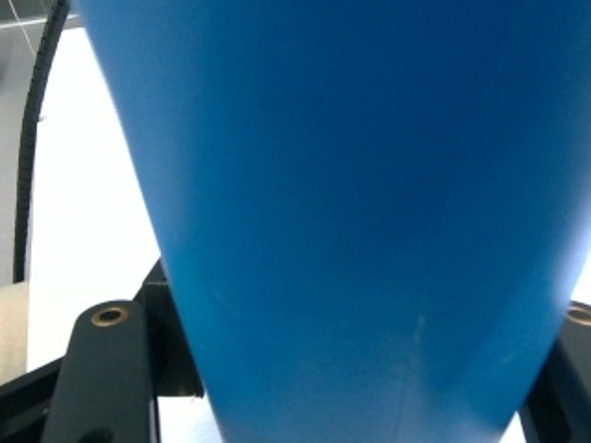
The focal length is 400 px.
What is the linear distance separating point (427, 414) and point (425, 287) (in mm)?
28

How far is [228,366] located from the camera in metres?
0.06

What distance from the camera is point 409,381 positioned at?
0.06 meters

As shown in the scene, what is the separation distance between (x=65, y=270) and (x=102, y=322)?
0.507 feet

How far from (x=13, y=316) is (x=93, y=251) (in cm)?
18.2

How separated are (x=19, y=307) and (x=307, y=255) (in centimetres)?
38.1

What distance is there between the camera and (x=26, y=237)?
39.7cm

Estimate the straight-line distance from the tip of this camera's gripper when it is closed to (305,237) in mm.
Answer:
70

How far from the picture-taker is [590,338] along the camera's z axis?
0.07 meters

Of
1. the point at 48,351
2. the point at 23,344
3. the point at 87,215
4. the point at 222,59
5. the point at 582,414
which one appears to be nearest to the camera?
the point at 222,59

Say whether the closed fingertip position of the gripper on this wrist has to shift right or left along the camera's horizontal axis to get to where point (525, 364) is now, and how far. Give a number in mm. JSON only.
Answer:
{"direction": "right", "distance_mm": 29}

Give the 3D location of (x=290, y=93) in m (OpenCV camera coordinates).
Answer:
(0.000, -0.011, 0.034)

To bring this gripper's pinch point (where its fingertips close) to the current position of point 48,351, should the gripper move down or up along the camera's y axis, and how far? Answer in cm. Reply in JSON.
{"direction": "down", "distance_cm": 5.0}

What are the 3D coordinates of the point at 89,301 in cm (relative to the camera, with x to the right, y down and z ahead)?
(-9.9, 3.8, 18.9)

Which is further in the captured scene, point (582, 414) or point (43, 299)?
point (43, 299)

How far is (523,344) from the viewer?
0.186 ft

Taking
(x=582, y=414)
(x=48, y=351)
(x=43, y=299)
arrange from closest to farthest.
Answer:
(x=582, y=414)
(x=48, y=351)
(x=43, y=299)

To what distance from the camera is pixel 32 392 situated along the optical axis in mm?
68

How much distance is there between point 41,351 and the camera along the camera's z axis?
17.0cm

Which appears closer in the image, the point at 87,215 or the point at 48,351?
the point at 48,351

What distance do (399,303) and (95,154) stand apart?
0.958 ft

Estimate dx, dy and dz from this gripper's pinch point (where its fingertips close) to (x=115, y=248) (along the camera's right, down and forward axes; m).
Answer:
(-0.103, 0.008, 0.102)

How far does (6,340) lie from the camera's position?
313 mm

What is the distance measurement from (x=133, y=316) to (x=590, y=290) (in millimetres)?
195

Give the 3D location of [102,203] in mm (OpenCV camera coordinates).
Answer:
(-119, -11, 244)

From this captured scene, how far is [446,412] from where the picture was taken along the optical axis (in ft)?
0.21

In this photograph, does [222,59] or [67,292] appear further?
[67,292]
